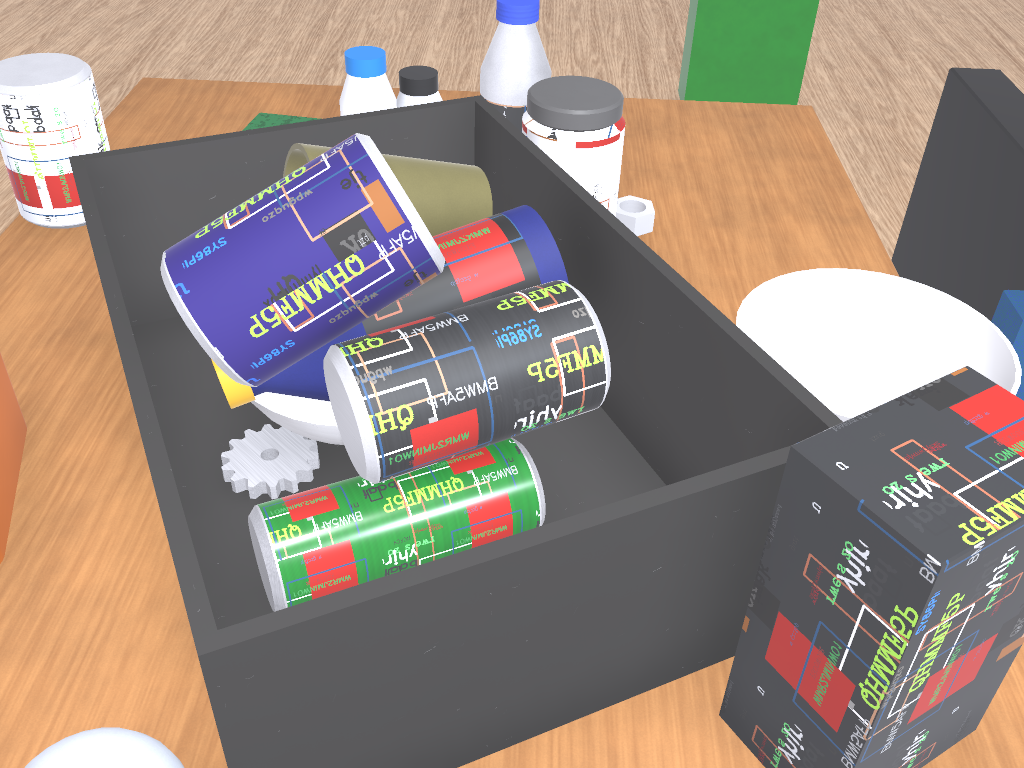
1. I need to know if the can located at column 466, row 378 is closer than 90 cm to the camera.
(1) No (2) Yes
2
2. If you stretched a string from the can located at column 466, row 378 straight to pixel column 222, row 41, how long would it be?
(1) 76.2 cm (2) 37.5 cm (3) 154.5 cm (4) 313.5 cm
4
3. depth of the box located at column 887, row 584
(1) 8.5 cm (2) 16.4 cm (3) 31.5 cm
3
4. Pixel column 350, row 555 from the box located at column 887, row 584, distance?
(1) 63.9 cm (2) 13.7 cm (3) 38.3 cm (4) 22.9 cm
4
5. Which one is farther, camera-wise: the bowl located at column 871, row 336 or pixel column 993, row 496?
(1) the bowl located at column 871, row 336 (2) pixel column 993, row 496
1
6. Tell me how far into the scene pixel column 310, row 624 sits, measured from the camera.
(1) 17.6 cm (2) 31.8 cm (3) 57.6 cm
2
